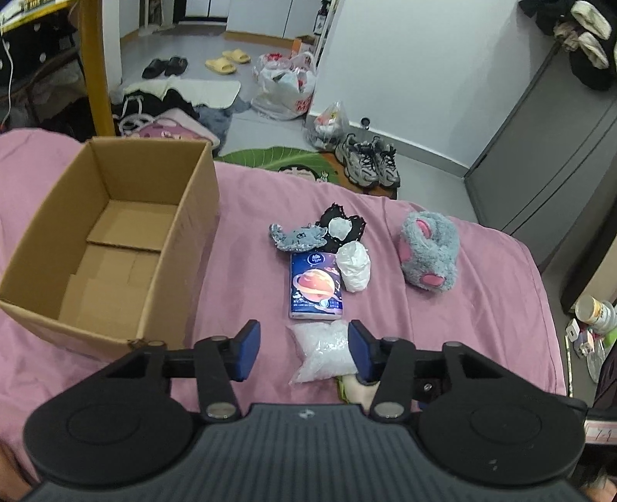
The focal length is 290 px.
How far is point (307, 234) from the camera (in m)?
0.310
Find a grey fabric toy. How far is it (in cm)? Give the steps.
Pixel: (297, 239)
Opposite edges: (271, 237), (325, 238)
Size in pixels = sqrt((325 - 271)^2 + (238 - 237)^2) = 54 px
Actual size: about 5.8 cm
Depth = focal length * actual size / size in pixels = 290 * 5.8 / 54 = 31.1 cm
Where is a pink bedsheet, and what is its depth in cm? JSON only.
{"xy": [463, 328], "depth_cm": 30.7}
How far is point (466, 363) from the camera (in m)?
0.083
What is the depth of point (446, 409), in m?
0.057
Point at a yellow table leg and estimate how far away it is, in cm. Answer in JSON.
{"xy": [98, 70], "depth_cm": 56.1}
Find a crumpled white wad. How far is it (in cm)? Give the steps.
Pixel: (354, 267)
Opposite edges: (347, 243), (362, 291)
Size in pixels = sqrt((362 - 347)^2 + (291 - 243)^2) = 50 px
Actual size: about 5.3 cm
Depth = focal length * actual size / size in pixels = 290 * 5.3 / 50 = 30.7 cm
